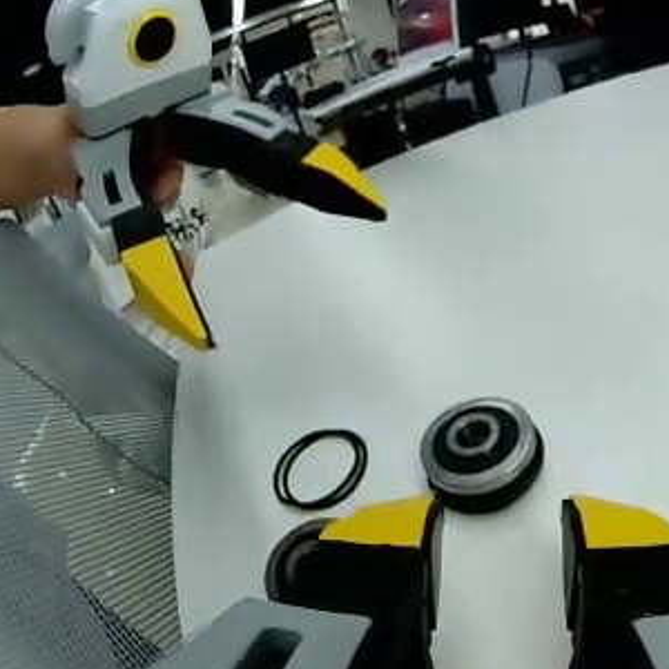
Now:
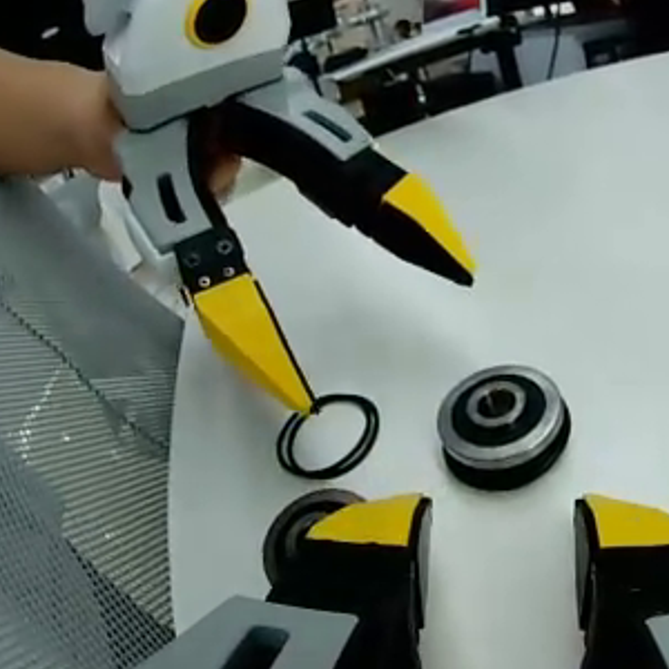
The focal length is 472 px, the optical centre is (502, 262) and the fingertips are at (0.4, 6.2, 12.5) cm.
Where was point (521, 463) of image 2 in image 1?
[499, 487]
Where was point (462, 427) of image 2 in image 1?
[443, 457]
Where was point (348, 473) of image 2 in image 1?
[341, 504]
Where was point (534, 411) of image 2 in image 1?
[508, 439]
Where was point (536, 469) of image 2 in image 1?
[513, 492]
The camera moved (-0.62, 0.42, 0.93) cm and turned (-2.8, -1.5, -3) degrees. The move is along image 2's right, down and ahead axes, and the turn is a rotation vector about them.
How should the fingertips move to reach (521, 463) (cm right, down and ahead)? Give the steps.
Same point in image 1: (499, 487)
Lens distortion: too large to triangulate
Depth by eye ≈ 13.3 cm
Right of the camera ≈ 0.6 cm
Down from the camera ≈ 6.0 cm
From the fingertips = (right, down, depth) - fingertips = (0.6, 6.0, 13.3) - (0.4, 6.2, 12.5) = (0.2, -0.2, 0.8) cm
Is that point where the fingertips would close? maybe
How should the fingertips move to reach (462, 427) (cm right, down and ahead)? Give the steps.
Same point in image 1: (443, 457)
Lens distortion: too large to triangulate
Depth by eye ≈ 14.4 cm
Right of the camera ≈ -1.3 cm
Down from the camera ≈ 5.3 cm
From the fingertips = (right, down, depth) - fingertips = (-1.3, 5.3, 14.4) - (0.4, 6.2, 12.5) = (-1.7, -0.9, 1.9) cm
Is that point where the fingertips would close? no
